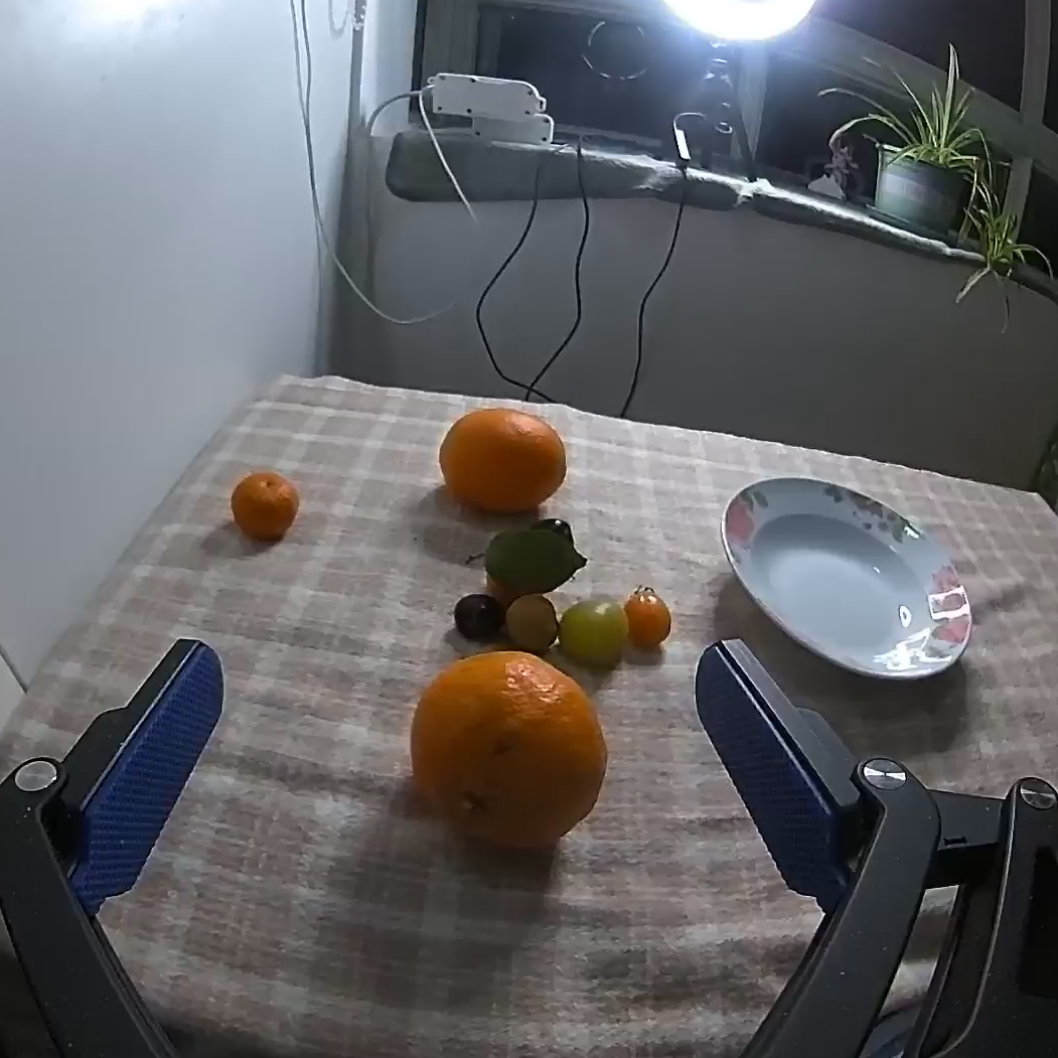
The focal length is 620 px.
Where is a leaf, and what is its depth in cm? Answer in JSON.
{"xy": [522, 559], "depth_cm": 30.0}
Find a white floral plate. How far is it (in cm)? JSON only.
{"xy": [848, 577], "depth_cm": 34.0}
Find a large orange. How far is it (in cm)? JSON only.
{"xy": [506, 741], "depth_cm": 18.4}
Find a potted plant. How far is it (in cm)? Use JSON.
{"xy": [925, 172], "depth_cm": 59.1}
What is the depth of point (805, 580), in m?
0.34
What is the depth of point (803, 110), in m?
1.11
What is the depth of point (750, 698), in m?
0.09
